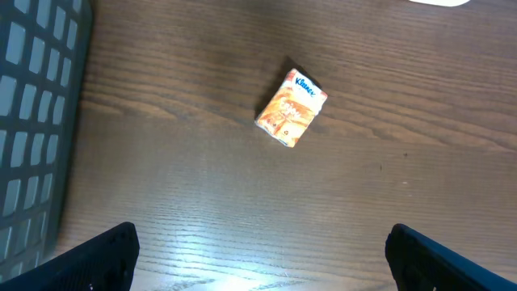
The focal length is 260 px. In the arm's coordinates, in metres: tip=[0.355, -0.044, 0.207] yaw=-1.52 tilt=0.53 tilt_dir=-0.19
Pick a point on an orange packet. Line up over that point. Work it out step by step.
Orange packet: pixel (293, 108)
Spot straight below the gripper: (235, 184)
Error right in the image ≈ 0.061 m
Error up in the image ≈ 0.086 m
Image right, in the arm's axes = (cos(yaw), sin(yaw)) = (cos(-1.52), sin(-1.52)) = (0.051, -0.999)
Image up, in the arm's axes = (-sin(yaw), cos(yaw)) = (0.999, 0.051)
Move = error right × image right + error up × image up = 0.061 × (0.051, -0.999) + 0.086 × (0.999, 0.051) = (0.089, -0.057) m
New position = tip + move = (0.355, -0.044) + (0.089, -0.057) = (0.444, -0.101) m
Distance to move = √(0.089² + (-0.057)²) = 0.106 m
Lined up before the move (within 0.02 m)? 0.106 ≥ 0.02, so no
